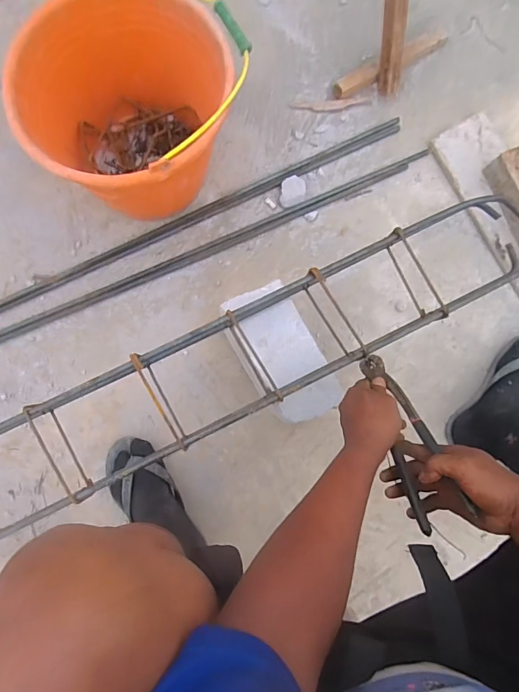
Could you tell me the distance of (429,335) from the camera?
796 mm

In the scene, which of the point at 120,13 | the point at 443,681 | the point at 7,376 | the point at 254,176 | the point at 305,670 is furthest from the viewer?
the point at 254,176

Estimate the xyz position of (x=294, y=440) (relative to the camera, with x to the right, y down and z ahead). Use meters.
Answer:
(0.066, 0.186, 0.767)

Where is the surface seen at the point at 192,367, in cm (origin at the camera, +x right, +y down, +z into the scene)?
(-12.9, 4.3, 75.7)

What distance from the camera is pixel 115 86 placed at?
687 mm

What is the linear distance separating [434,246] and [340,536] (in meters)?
0.682

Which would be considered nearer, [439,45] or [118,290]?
[118,290]

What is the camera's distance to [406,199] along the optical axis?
845 millimetres

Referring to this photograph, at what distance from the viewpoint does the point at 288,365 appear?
2.046 feet

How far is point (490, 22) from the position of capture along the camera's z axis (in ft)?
2.939

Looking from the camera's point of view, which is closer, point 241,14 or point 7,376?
point 7,376

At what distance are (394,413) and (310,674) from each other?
294 mm

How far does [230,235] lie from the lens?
79.6cm

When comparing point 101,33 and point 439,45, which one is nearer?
point 101,33

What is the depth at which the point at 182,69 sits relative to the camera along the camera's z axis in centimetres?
72.9

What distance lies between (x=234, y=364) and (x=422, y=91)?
0.678 metres

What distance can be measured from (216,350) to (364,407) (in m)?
0.348

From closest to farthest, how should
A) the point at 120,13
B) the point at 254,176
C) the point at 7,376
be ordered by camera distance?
1. the point at 120,13
2. the point at 7,376
3. the point at 254,176

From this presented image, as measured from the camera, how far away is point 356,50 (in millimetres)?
872

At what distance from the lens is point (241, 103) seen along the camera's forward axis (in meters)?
0.839

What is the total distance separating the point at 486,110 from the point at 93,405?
974 mm

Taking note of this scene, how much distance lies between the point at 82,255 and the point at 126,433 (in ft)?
1.158

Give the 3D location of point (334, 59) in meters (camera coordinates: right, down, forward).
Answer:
(0.148, -0.568, 0.867)
